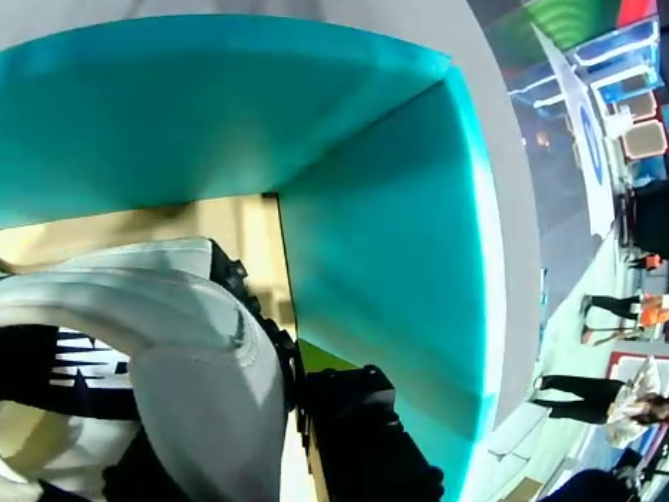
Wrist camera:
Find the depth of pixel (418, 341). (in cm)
Around 8.7 cm
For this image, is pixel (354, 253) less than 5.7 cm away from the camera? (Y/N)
N
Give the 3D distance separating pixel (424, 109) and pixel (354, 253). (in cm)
Around 5.9 cm
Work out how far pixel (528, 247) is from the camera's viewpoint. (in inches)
Around 13.6 in
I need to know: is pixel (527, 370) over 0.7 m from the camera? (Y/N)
N
